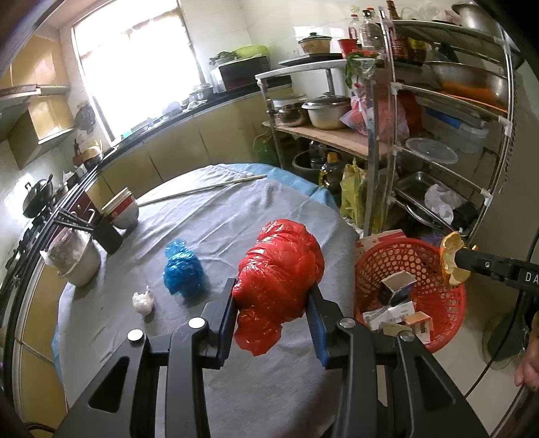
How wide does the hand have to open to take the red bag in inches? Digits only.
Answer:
1.5
